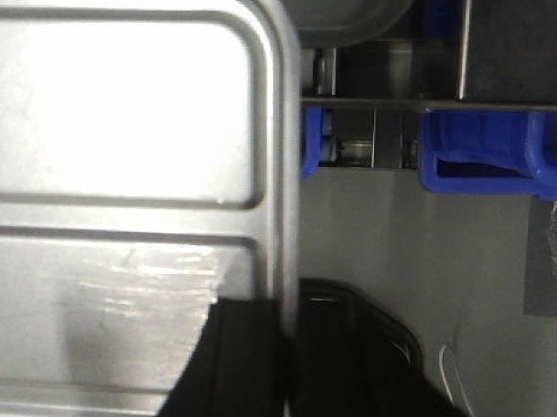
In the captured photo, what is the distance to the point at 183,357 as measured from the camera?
0.458 ft

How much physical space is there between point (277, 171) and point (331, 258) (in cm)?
87.9

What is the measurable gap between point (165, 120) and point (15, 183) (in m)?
0.037

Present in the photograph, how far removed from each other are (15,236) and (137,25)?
5.5 centimetres

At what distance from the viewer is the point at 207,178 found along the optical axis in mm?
127

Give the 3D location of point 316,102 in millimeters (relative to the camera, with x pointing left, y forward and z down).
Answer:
(-17, 264, -47)

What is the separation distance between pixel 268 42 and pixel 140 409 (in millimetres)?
90

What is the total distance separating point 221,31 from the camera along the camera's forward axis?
0.120 m

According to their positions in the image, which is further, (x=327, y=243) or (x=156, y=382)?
(x=327, y=243)

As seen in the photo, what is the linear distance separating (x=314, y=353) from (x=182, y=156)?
0.053m

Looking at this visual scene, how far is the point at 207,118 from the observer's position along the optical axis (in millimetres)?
124

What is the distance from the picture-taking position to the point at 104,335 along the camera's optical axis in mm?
140

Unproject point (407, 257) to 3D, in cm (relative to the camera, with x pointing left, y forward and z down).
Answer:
(-21.1, 98.0, 8.1)

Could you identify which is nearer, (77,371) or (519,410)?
(77,371)

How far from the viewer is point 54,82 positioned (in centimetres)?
12.6

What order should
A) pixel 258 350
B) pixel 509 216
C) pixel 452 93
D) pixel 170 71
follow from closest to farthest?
pixel 258 350 → pixel 170 71 → pixel 452 93 → pixel 509 216

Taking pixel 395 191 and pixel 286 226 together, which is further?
pixel 395 191

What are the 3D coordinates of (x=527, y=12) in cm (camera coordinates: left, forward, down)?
(-9.7, 23.1, -7.7)

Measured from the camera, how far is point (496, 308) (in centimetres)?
97.8

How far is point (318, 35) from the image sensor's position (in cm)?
23.5

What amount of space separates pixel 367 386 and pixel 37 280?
85 millimetres

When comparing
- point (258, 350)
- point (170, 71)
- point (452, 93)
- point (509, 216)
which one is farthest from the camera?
point (509, 216)

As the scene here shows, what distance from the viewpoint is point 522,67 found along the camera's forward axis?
23.5 centimetres
